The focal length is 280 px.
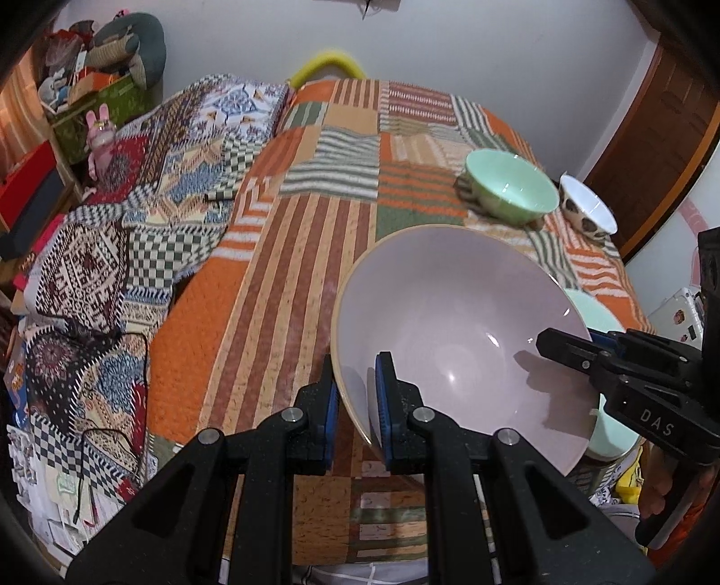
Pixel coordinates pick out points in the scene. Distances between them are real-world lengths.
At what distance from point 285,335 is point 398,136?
0.470 meters

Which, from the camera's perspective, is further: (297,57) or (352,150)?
(297,57)

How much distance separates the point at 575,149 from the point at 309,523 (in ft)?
8.260

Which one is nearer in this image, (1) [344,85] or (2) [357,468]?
(2) [357,468]

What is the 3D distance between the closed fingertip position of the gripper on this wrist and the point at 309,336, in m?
0.092

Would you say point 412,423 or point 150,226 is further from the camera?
point 150,226

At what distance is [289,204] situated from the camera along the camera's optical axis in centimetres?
29.8

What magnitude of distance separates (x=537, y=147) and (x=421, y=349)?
82.89 inches

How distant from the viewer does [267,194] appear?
0.311 meters

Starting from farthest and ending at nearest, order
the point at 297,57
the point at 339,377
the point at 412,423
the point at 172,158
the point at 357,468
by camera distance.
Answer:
the point at 297,57, the point at 172,158, the point at 357,468, the point at 339,377, the point at 412,423

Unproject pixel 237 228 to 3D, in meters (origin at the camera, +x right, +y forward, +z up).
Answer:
(-0.137, 0.279, 0.069)

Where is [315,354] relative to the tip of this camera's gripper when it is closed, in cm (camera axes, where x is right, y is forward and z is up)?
(-3.4, 7.5, -1.3)

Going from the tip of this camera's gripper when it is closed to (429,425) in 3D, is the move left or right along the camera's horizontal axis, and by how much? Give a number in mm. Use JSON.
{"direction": "right", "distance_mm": 20}

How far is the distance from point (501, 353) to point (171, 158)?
65.5 cm

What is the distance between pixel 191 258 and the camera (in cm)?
35.2

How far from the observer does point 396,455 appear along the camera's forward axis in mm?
66

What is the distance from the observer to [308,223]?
281 mm

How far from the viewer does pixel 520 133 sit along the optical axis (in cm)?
140.4

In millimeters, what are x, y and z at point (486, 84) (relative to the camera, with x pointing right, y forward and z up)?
(707, 1122, 1168)

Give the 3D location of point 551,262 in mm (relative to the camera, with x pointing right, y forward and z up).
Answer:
(235, 284, 35)

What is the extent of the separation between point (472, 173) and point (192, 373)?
36.4cm

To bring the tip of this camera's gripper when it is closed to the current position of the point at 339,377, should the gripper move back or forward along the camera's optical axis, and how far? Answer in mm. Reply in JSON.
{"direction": "back", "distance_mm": 34}

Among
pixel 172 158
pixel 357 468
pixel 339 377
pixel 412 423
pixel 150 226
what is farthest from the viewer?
pixel 172 158

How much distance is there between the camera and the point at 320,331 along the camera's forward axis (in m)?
0.216

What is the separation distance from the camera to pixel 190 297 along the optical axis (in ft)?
0.738

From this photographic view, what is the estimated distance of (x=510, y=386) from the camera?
5.95 inches

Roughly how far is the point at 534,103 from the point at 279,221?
1864mm
